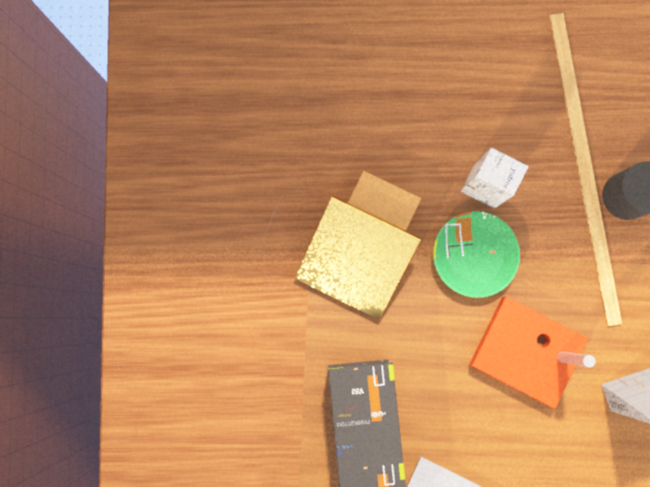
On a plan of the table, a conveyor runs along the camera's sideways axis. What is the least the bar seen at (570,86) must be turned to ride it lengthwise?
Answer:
82 deg
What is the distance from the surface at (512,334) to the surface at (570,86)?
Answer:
23.5 centimeters
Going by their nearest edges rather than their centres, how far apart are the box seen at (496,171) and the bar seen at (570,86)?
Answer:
6.6 centimeters
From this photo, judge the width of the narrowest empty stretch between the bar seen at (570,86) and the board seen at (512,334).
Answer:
2.5 centimeters
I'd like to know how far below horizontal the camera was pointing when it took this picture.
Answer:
84 deg
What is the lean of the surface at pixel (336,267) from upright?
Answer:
64 deg
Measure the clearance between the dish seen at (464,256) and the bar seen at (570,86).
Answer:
7.0 centimeters
